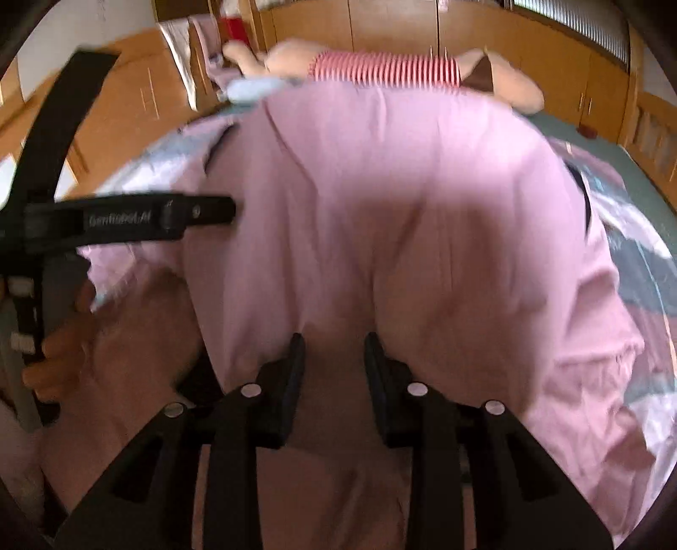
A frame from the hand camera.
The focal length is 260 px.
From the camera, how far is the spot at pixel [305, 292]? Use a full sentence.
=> The spot at pixel [305, 292] lies at roughly 126 millimeters from the camera.
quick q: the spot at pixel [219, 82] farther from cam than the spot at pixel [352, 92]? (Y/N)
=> Y
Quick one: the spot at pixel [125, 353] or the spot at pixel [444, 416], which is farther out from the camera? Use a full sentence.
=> Between the spot at pixel [444, 416] and the spot at pixel [125, 353], the more distant from the lens is the spot at pixel [125, 353].
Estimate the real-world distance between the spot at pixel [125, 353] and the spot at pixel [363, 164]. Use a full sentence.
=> The 3D distance between the spot at pixel [125, 353] and the spot at pixel [363, 164] comes to 219 millimeters.
